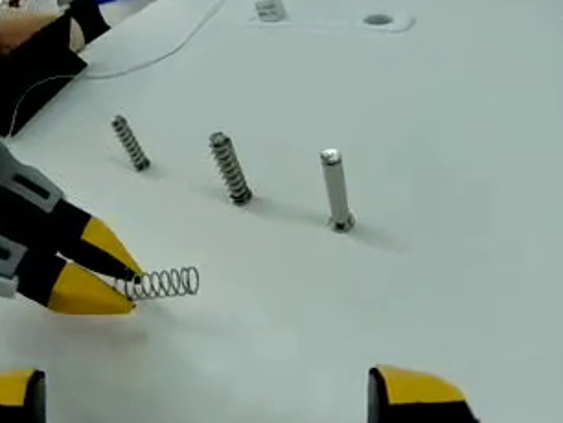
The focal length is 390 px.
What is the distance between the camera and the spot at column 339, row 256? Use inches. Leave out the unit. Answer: 9.2
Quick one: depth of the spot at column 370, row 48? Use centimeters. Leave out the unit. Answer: 41.2
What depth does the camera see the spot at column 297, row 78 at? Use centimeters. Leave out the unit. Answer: 39.9
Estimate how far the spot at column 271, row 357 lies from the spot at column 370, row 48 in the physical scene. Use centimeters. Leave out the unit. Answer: 35.6
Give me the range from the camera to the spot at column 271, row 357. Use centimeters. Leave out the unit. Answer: 19.8
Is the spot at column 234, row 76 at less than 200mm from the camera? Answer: No
